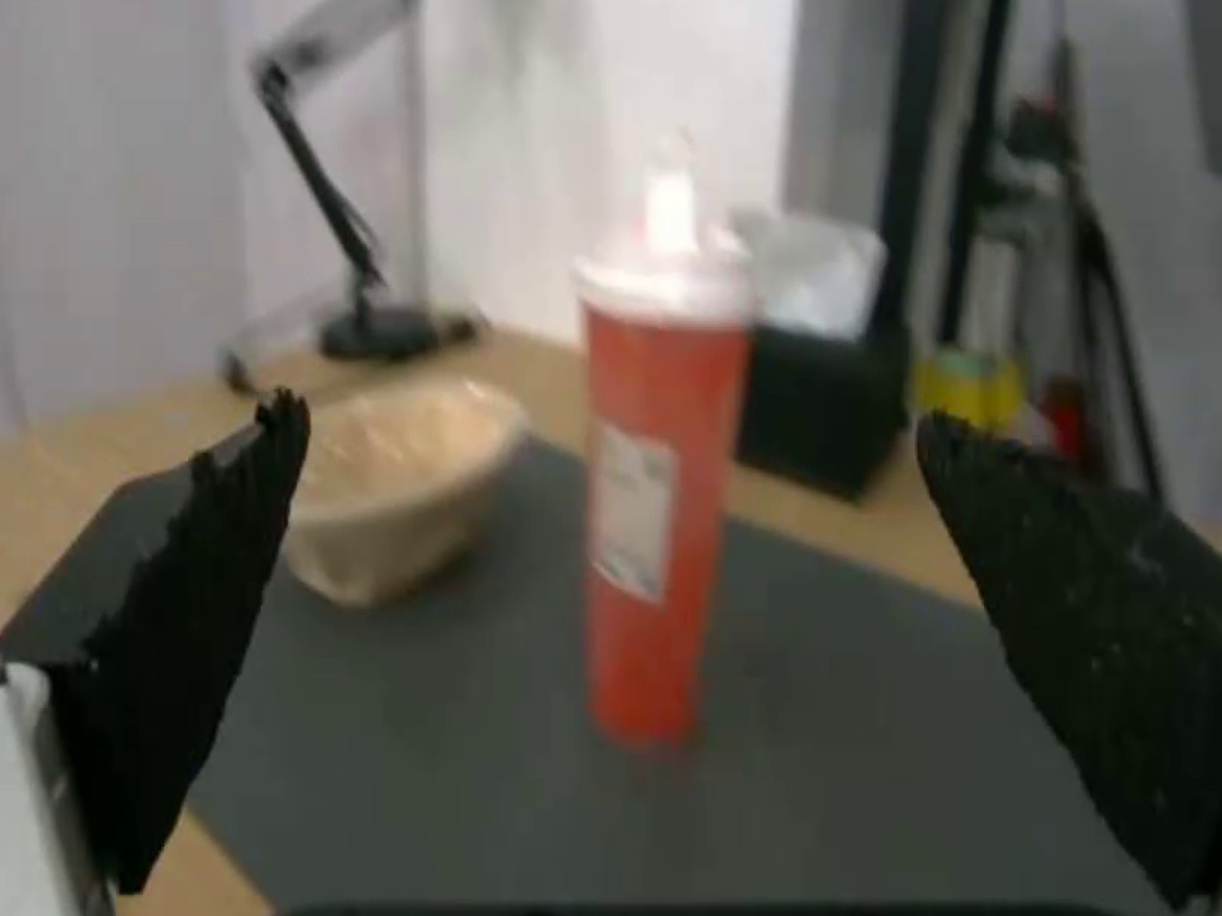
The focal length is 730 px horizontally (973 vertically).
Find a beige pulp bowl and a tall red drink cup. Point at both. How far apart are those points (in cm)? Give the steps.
Beige pulp bowl: at (407, 460), depth ~ 55.4 cm
Tall red drink cup: at (668, 299), depth ~ 30.0 cm
Gap across the image ~ 16.8 cm
Depth gap = 55.4 - 30.0 = 25.4 cm
Straight-line distance = sqrt(gap across the image**2 + depth gap**2) = sqrt(16.8**2 + 25.4**2) = 30.5 cm
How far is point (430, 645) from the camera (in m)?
0.433
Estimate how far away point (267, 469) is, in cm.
10.3
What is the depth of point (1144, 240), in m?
2.366
